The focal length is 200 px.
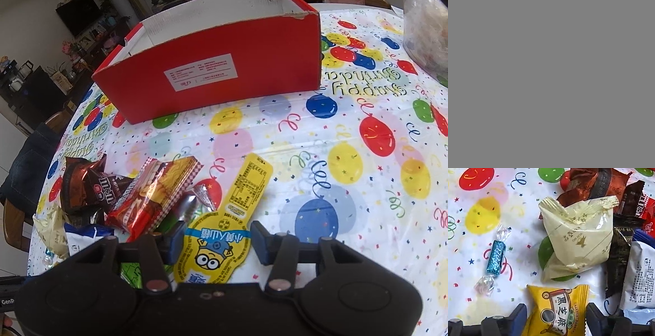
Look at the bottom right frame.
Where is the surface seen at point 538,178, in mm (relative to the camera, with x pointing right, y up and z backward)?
(-17, 91, -230)

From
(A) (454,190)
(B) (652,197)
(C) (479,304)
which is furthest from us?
(B) (652,197)

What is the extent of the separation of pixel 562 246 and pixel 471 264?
92 mm

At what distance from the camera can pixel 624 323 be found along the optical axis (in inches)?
3.62

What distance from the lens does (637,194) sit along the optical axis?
0.189 m

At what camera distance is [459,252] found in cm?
18.0

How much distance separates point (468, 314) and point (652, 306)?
0.171 meters

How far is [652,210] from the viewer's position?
0.224m

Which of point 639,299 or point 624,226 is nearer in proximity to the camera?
point 639,299

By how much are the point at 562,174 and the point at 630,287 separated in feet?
0.540

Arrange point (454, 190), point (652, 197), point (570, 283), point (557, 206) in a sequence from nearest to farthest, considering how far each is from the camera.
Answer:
point (557, 206), point (570, 283), point (454, 190), point (652, 197)

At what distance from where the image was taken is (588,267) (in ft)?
0.521

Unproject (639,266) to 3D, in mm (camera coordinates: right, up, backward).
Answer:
(74, -12, -153)

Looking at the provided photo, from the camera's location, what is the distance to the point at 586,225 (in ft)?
0.470

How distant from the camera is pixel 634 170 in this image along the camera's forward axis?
0.272m

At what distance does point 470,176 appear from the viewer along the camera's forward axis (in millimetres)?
221

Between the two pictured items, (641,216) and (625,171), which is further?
(625,171)

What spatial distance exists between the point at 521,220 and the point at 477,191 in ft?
0.227

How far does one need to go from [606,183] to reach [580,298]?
11.1 cm

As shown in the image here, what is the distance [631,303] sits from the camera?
154 mm

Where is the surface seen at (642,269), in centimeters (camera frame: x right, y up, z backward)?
(7.7, -1.4, -15.3)

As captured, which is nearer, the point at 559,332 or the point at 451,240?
the point at 559,332

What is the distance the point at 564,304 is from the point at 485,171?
192mm
